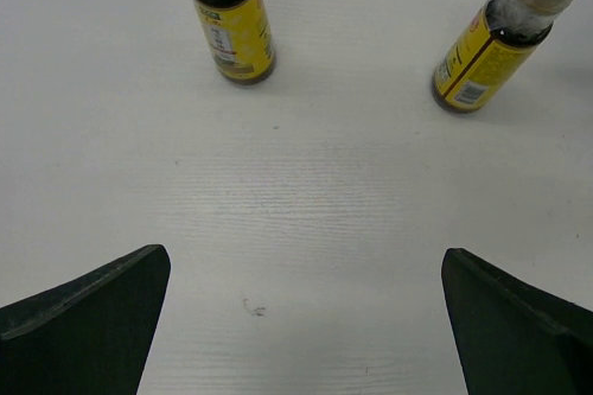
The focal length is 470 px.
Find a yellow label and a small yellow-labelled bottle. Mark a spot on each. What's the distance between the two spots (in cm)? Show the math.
Yellow label: pixel (238, 36), depth ≈ 26.8 cm
Small yellow-labelled bottle: pixel (512, 24), depth ≈ 22.9 cm
Difference in the image plane ≈ 14.4 cm
Depth difference = 26.8 − 22.9 = 3.9 cm
Straight-line distance = √(difference in the image plane² + depth difference²) = √(14.4² + 3.9²) = 14.9 cm
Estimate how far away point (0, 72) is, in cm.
33.3
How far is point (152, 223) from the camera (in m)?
0.321
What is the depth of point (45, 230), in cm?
31.8
